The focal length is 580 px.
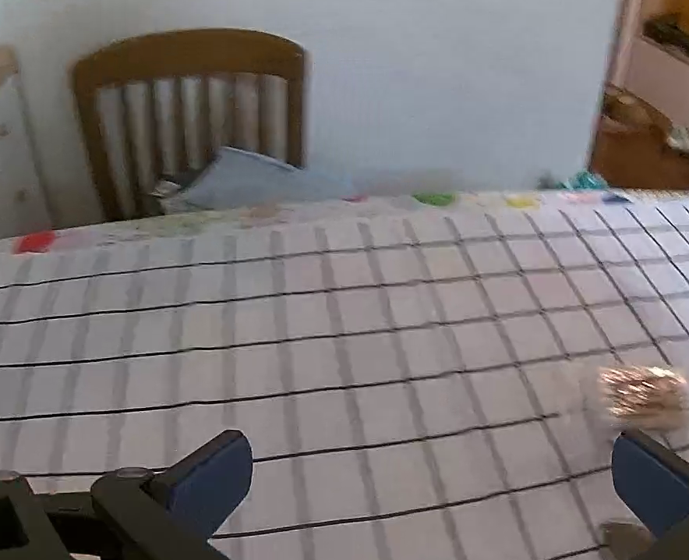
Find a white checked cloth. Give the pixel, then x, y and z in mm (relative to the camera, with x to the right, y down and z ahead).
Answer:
(362,338), at (12, 41, 407)

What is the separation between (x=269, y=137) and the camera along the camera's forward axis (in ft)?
3.464

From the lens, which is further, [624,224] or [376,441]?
[624,224]

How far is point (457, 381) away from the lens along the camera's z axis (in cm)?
37.5

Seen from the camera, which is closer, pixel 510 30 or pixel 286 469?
pixel 286 469

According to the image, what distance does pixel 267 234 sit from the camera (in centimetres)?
50.2

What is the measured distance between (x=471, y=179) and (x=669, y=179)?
4.420 feet

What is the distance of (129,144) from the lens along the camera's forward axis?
3.532 feet

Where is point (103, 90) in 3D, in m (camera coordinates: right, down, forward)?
(-0.468, -0.355, 1.007)

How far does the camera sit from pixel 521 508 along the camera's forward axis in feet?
0.975

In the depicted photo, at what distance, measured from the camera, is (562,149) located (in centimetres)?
135.2

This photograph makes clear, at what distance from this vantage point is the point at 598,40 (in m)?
1.177

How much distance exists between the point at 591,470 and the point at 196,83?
3.193ft

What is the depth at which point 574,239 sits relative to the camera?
0.498 meters

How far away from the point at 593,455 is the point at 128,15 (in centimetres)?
105.5

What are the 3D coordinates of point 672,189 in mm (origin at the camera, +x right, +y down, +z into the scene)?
(1335, -385, 2114)

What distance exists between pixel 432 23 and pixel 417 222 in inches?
29.99

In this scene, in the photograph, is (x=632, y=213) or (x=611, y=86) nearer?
(x=632, y=213)
